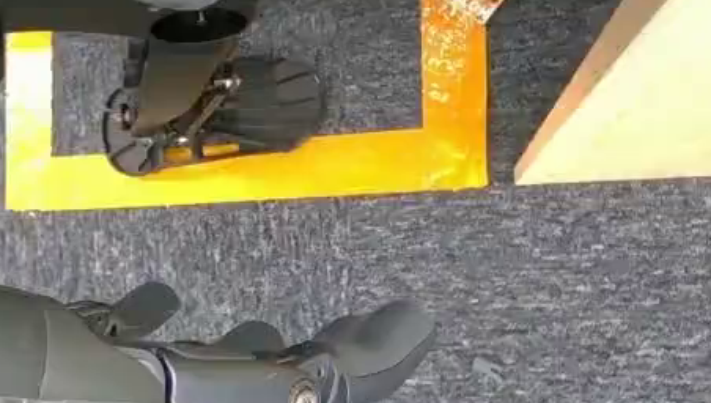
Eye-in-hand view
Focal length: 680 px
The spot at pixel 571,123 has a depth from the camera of 33.2 cm.
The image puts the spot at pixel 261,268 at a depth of 69.2 cm.
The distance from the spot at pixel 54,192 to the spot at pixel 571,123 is 59.5 cm.
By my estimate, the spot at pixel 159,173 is 71.4 cm from the camera.
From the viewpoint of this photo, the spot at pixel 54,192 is 73.2 cm away.
